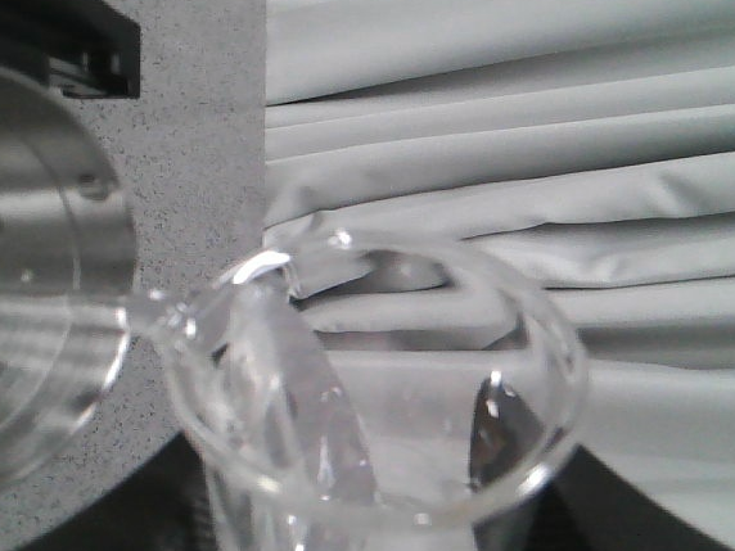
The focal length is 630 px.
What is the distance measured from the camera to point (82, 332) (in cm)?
8.6

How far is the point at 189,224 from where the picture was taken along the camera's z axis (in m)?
0.465

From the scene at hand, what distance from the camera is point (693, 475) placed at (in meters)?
0.502

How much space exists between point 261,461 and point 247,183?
0.473 m

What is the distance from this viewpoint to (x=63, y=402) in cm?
8.3

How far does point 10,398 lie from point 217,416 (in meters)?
0.029

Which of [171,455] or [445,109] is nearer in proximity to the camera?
[171,455]

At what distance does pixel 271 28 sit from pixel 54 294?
570 millimetres

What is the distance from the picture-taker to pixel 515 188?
507mm

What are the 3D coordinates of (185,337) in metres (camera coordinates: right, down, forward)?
(-0.049, 0.017, 0.172)

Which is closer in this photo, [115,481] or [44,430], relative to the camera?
[44,430]

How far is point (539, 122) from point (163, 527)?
1.606ft

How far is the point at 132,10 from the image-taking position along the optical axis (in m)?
0.405

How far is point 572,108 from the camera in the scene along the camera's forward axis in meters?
0.501

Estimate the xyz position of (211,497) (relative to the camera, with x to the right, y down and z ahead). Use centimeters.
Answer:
(-1.9, 2.7, 7.9)

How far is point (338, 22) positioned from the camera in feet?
1.907

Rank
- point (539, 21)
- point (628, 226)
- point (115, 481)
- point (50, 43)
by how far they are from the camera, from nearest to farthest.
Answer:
point (50, 43), point (115, 481), point (628, 226), point (539, 21)

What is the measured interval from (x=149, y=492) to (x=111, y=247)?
32 mm

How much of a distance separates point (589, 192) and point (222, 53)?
316mm

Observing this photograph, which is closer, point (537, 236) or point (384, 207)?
point (537, 236)

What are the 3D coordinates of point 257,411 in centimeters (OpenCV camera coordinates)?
(-1.7, 2.1, 10.0)

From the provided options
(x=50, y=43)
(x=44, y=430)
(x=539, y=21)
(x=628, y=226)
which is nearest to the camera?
(x=44, y=430)

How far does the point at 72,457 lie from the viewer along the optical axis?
13.77 inches
